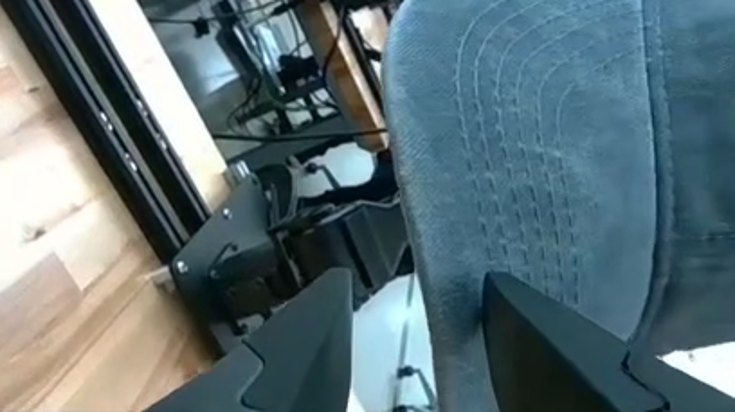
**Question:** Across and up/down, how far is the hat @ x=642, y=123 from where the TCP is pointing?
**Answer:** 49mm to the right; 27mm up.

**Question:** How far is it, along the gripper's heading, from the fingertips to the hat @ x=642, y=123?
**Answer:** 30mm.

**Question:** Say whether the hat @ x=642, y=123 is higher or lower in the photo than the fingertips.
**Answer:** Higher.

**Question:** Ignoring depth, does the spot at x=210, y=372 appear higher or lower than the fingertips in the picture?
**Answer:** Lower.

